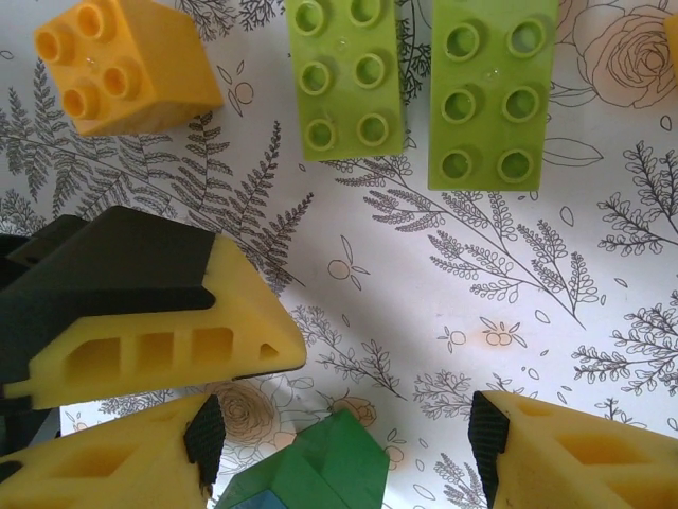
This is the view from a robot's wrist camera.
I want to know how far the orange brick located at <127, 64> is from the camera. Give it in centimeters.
11.4cm
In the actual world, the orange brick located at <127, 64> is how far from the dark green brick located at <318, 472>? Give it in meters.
0.140m
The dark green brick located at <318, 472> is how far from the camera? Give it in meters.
0.141m
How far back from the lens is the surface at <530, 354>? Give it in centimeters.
15.2cm
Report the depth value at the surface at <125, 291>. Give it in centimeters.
7.9cm
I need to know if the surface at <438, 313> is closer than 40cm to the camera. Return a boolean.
true
